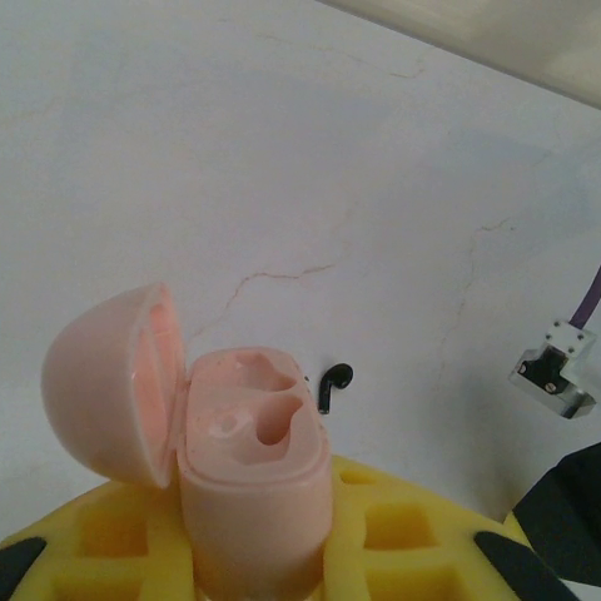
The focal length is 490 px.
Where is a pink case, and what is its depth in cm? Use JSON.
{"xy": [239, 422], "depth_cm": 6.8}
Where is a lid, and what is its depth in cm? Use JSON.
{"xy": [114, 368], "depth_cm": 5.7}
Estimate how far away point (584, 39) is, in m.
0.606
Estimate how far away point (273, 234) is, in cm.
32.5
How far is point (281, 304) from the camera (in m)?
0.306
